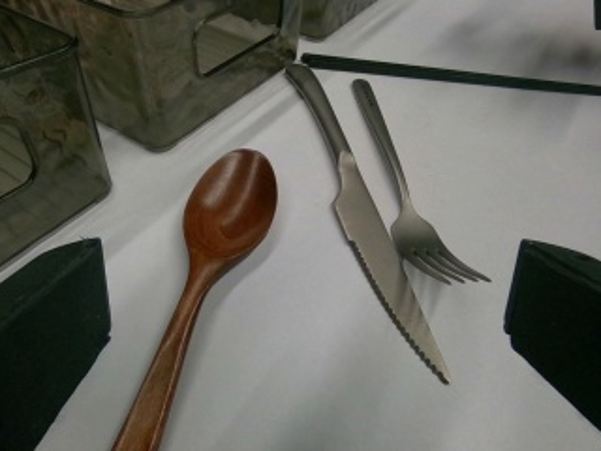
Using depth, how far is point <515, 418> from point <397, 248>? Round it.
about 0.08 meters
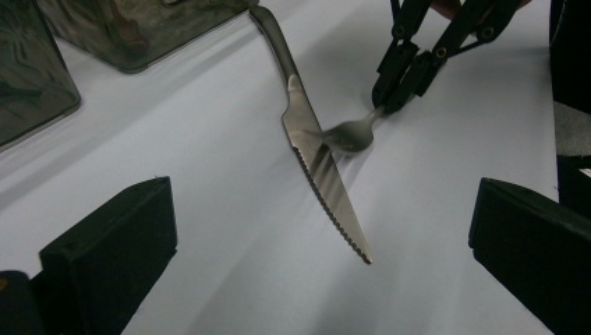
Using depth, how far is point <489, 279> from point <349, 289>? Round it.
about 0.07 meters
